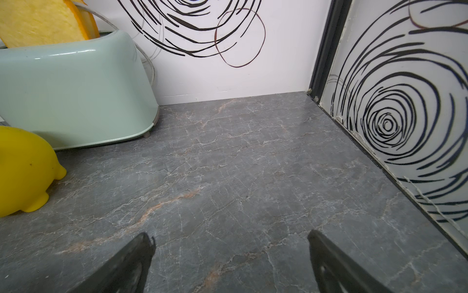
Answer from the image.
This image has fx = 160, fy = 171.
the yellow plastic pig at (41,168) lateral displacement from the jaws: left by 10.5 inches
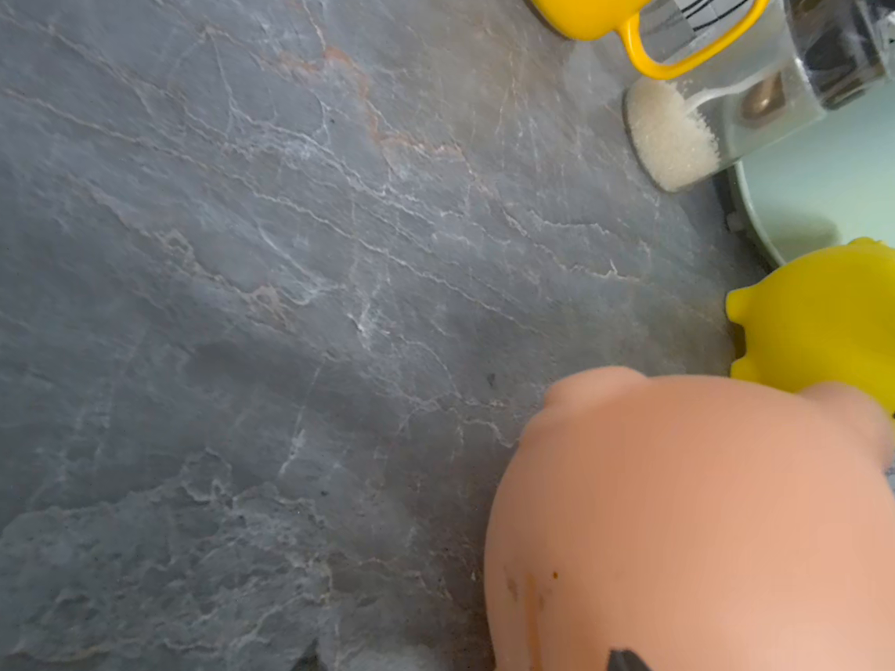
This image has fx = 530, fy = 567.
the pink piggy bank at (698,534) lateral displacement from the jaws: right by 1.7 inches
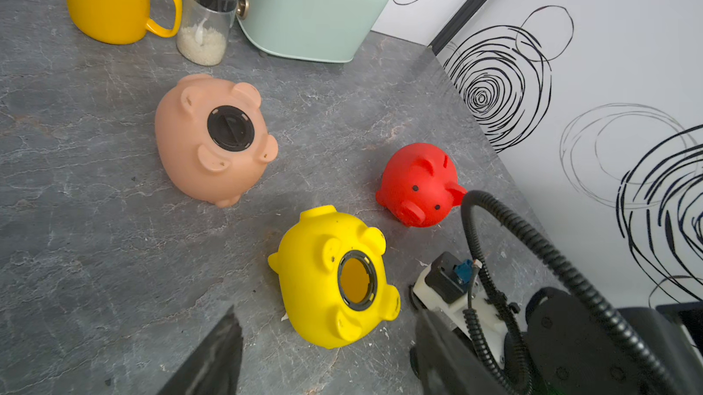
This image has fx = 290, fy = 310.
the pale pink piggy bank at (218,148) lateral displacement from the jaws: left by 3.7 inches
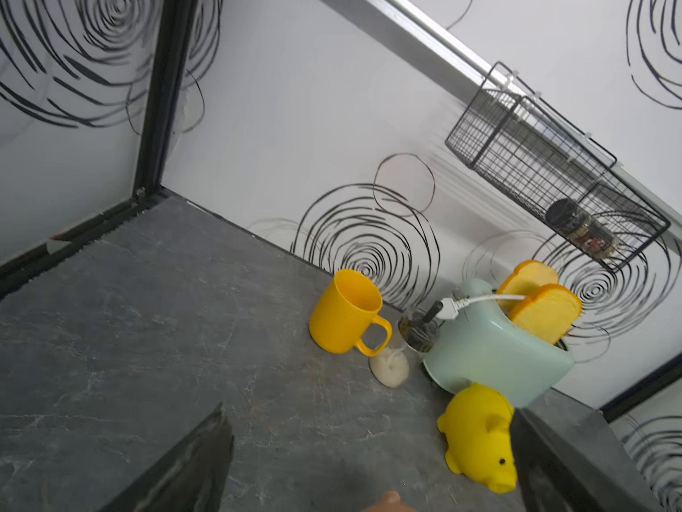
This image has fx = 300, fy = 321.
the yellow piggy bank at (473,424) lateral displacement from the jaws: right by 5.5 inches
